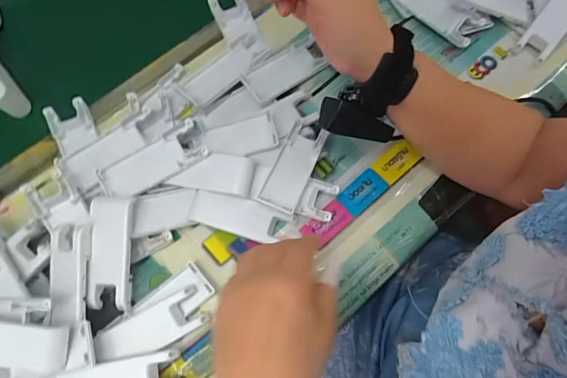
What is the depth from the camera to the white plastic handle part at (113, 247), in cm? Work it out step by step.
Edges: (102, 197), (99, 309)
Real span parallel to the image plane ≈ 10.3 cm
Span in pixels = sqrt((102 - 99)^2 + (309 - 197)^2) = 112 px
Focal length ≈ 370 px
Distance = focal length * real span / span in pixels = 370 * 10.3 / 112 = 34.0 cm
